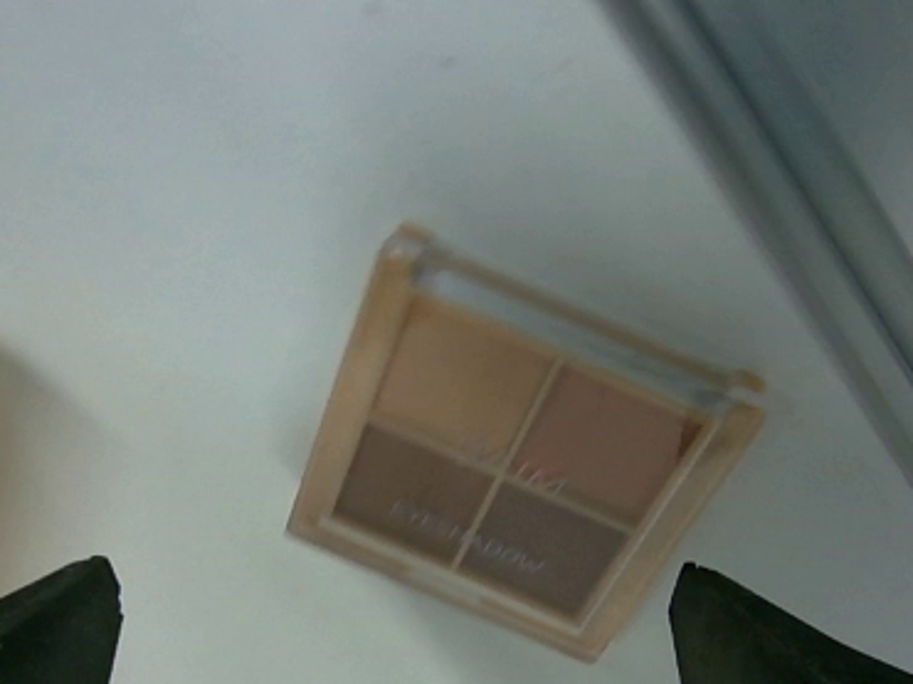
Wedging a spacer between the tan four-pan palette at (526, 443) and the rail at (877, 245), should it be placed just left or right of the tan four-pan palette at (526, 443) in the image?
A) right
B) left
A

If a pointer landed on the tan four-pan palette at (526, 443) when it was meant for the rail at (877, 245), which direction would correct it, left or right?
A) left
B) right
B

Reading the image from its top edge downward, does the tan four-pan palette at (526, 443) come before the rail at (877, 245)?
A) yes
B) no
B

